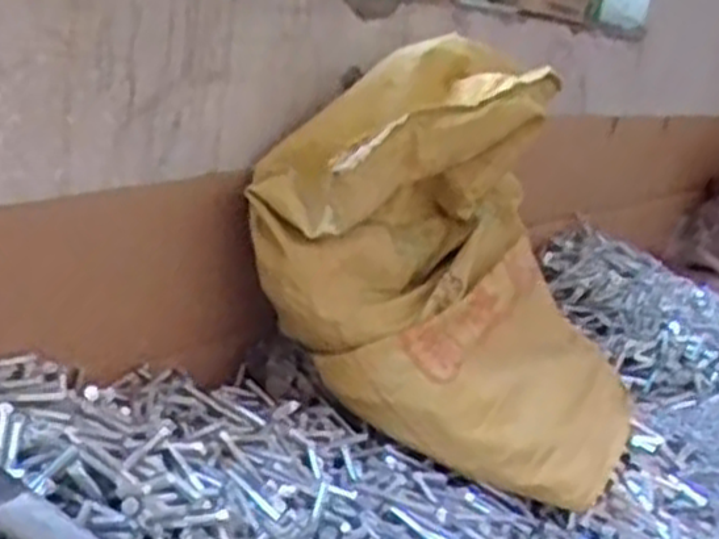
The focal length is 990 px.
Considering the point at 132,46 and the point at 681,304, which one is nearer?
the point at 132,46

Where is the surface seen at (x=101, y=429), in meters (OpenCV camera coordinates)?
(-0.163, 0.101, 0.626)

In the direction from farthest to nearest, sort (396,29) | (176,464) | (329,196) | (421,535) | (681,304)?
(681,304) > (396,29) > (329,196) > (421,535) > (176,464)

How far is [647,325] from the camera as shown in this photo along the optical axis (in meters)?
1.271

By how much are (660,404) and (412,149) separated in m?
0.477

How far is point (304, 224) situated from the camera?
2.613 feet

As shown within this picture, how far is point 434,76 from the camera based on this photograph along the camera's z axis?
0.939 metres

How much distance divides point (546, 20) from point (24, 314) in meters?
1.100

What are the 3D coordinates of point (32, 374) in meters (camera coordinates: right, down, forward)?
(-0.223, 0.071, 0.673)

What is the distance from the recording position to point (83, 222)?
73.4cm

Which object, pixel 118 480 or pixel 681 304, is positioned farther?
pixel 681 304

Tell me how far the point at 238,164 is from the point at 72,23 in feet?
0.754

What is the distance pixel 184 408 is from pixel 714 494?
51.5 centimetres

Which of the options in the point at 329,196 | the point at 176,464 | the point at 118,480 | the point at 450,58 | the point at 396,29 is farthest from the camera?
the point at 396,29

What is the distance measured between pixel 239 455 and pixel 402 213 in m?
0.333

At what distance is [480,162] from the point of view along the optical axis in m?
0.950

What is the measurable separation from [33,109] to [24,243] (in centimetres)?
9.2

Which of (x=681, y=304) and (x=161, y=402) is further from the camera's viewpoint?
(x=681, y=304)

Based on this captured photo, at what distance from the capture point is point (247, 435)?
739mm

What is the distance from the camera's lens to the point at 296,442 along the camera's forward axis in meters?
0.751

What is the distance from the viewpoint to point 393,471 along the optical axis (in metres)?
0.791

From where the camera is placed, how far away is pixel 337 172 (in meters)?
0.762

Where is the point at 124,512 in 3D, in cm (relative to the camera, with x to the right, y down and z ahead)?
(-13.0, 13.4, 54.7)
